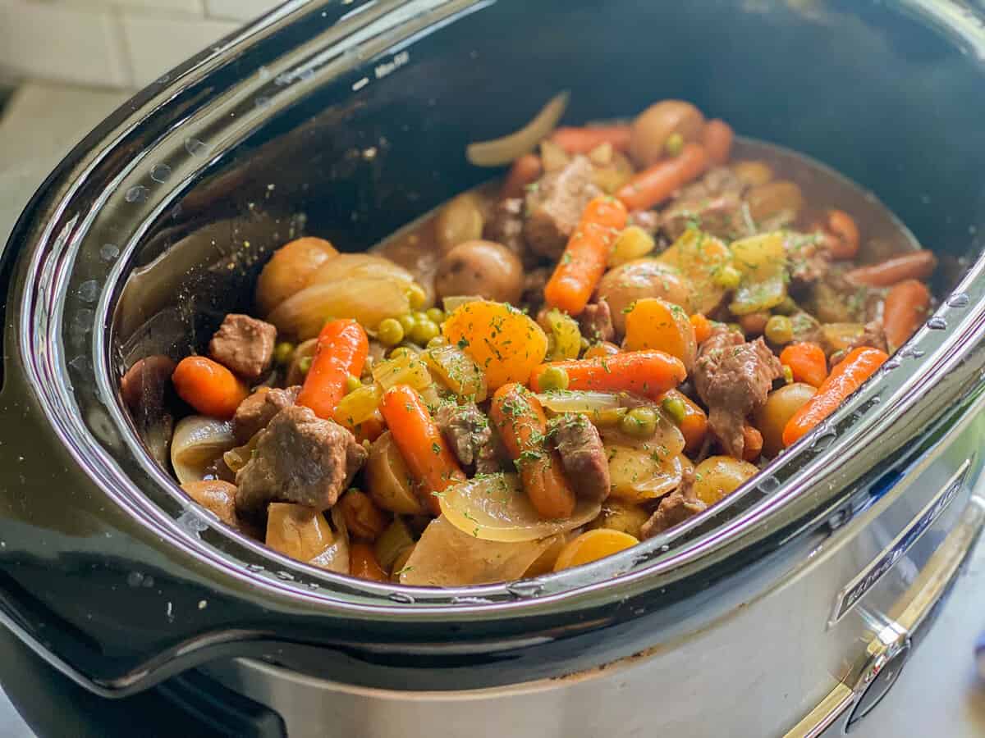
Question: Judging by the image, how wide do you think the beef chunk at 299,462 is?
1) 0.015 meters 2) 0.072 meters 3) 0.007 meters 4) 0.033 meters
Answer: 4)

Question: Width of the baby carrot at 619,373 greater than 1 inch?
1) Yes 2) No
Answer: 2)

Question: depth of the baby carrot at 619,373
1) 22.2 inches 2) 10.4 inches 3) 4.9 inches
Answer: 1)

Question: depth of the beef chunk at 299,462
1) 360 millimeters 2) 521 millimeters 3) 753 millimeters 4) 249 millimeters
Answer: 2)

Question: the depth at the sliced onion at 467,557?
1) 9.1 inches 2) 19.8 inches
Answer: 2)

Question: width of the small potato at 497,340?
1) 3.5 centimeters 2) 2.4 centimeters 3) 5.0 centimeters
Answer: 1)

